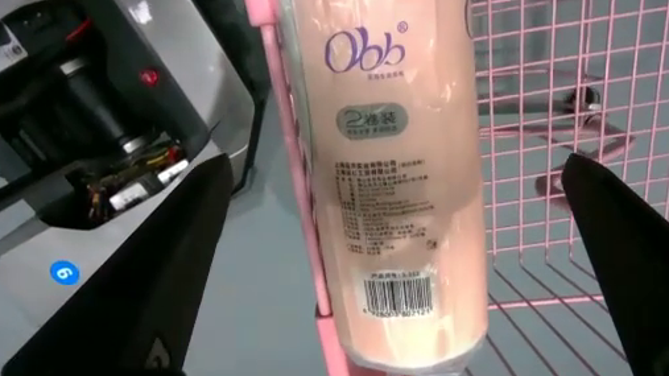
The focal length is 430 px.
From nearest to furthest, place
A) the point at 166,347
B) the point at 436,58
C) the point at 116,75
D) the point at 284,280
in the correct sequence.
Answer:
1. the point at 166,347
2. the point at 436,58
3. the point at 116,75
4. the point at 284,280

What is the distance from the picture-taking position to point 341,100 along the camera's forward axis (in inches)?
6.20

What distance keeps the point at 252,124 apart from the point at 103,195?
1.066 feet

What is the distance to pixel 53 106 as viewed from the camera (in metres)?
0.680

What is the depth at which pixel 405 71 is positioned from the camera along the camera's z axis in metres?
0.152

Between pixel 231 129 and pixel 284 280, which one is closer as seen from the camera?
pixel 231 129

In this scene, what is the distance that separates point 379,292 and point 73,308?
129 mm

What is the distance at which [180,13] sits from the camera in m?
0.636

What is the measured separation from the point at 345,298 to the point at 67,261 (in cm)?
73.4

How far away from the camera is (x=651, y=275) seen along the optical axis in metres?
0.082

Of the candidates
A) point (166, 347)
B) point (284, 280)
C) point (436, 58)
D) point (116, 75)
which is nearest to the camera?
point (166, 347)

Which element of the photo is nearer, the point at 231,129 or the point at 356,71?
the point at 356,71

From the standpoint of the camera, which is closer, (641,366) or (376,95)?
(641,366)

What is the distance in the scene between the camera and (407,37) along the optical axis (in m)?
0.148

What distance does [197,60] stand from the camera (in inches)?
26.21

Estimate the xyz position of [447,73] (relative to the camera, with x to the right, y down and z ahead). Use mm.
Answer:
(41, -41, 155)

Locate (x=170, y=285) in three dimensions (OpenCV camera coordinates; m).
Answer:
(-0.033, 0.020, 0.088)

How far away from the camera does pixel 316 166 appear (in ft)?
0.590

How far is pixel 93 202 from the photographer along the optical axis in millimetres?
817

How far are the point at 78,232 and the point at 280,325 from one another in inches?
18.67

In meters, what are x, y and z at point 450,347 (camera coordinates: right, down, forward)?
(0.053, 0.074, 0.199)

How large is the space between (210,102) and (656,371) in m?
0.688

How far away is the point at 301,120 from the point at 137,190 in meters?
0.714
